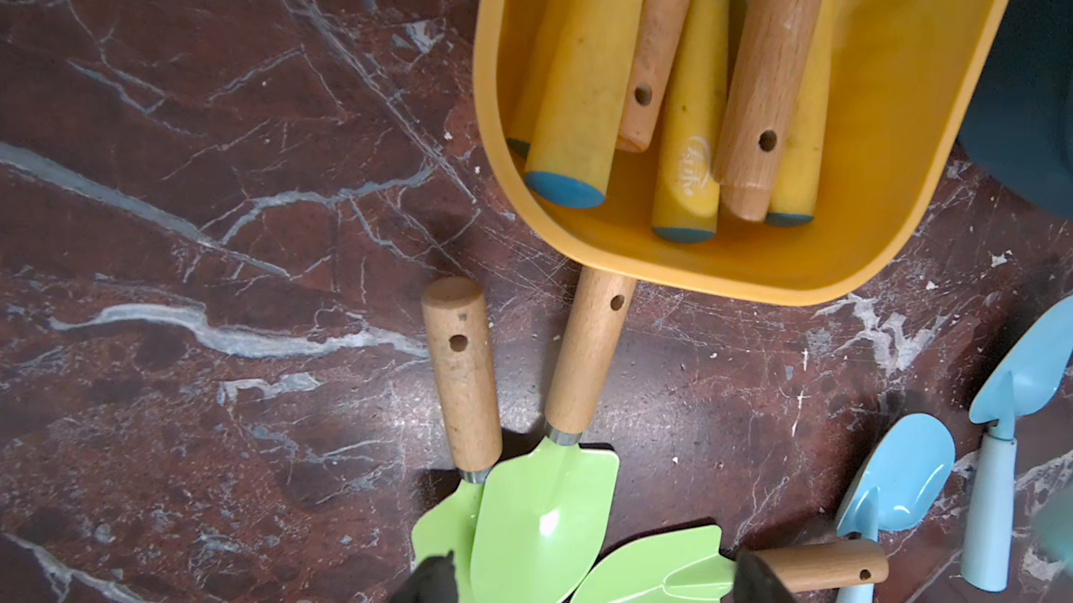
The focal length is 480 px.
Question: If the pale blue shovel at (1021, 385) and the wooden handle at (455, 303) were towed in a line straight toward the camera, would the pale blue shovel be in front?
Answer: no

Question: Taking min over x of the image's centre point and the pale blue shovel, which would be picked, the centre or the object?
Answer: the centre

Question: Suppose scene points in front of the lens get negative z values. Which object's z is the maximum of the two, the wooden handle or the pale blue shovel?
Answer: the wooden handle

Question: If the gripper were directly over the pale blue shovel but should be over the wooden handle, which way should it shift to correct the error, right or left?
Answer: left

